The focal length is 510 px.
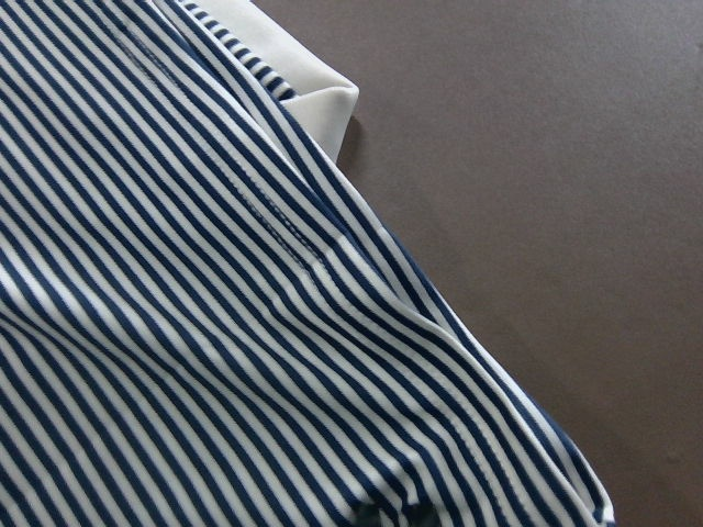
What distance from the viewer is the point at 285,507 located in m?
0.152

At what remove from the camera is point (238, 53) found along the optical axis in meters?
0.203

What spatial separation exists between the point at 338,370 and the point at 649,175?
14.3 cm

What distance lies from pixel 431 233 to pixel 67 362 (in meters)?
0.134

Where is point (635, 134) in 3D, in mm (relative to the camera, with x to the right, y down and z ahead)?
(113, -51, 204)

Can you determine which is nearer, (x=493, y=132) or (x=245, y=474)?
(x=245, y=474)

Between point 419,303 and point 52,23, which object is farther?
point 52,23

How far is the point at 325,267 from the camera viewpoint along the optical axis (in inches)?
6.74

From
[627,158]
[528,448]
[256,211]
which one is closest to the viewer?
[528,448]

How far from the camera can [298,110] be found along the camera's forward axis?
19.0cm

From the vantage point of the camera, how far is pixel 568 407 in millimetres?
172

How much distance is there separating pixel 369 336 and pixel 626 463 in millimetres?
94

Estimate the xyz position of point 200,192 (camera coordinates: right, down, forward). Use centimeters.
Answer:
(-5.5, -2.5, 18.2)

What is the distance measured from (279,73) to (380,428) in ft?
0.460

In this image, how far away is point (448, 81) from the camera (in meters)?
0.212

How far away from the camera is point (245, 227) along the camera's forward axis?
0.178 m

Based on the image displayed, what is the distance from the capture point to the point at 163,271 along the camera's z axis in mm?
178

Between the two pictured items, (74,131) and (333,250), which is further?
(74,131)

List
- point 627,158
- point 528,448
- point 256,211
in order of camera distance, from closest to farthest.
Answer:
point 528,448 → point 256,211 → point 627,158

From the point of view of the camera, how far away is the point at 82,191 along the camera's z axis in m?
0.184

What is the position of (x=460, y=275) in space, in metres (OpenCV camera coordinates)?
(0.040, 0.005, 0.186)

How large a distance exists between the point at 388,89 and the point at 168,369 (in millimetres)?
138

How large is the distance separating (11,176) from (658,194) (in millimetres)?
244
